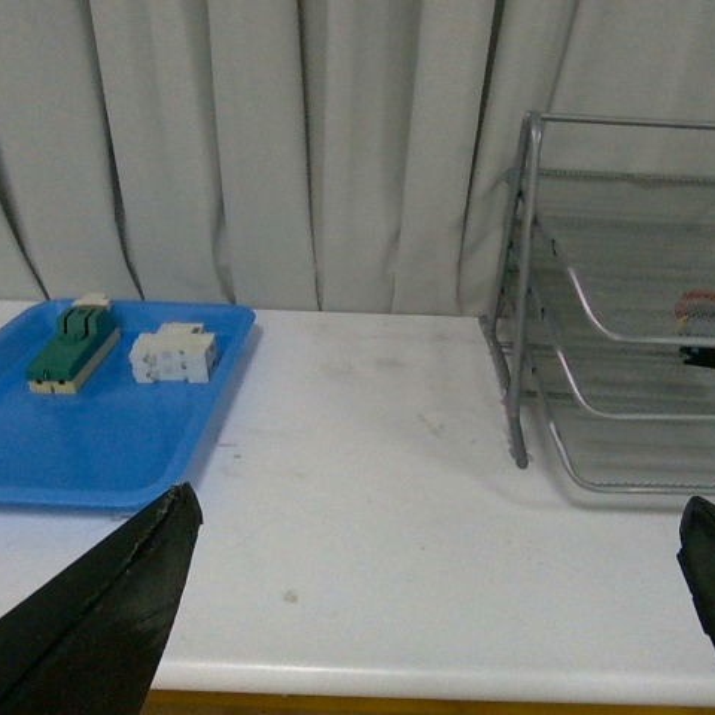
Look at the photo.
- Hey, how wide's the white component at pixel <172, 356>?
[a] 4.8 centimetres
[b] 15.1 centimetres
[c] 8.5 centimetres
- c
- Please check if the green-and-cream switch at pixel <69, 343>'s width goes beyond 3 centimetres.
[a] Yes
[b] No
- a
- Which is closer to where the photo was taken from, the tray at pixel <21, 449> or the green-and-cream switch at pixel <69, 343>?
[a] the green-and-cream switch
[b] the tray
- b
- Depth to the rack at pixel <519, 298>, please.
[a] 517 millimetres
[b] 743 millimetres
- a
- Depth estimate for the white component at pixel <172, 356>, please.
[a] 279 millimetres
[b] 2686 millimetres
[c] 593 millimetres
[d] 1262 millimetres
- c
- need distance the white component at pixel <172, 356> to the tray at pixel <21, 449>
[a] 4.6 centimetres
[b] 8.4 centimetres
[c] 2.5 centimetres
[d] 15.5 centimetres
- d
